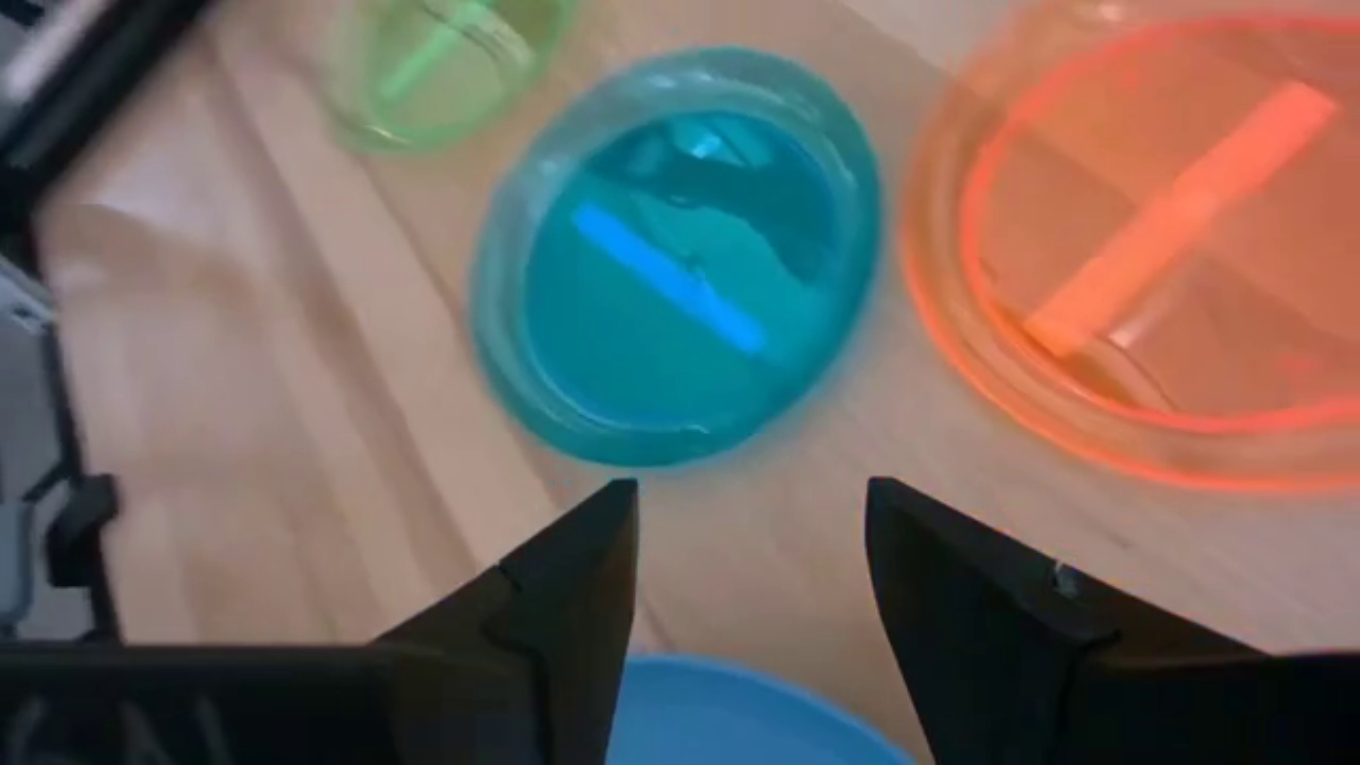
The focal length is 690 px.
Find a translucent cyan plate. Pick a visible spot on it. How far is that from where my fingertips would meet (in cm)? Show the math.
Where the fingertips would meet: at (748, 506), depth ≈ 10.9 cm
Translucent cyan plate: at (676, 256), depth ≈ 24.8 cm
Ahead = object depth - fingertip depth = 24.8 - 10.9 = 13.9 cm
Right of the fingertips ≈ -1.2 cm
Down from the fingertips ≈ -6.6 cm
Distance = sqrt(ahead^2 + right^2 + down^2) = sqrt(13.9^2 + (-1.2)^2 + (-6.6)^2) = 15.4 cm
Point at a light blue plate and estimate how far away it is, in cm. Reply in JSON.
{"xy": [710, 712], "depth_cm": 18.6}
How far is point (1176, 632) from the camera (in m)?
0.061
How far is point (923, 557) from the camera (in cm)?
8.5
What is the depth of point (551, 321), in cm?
26.4
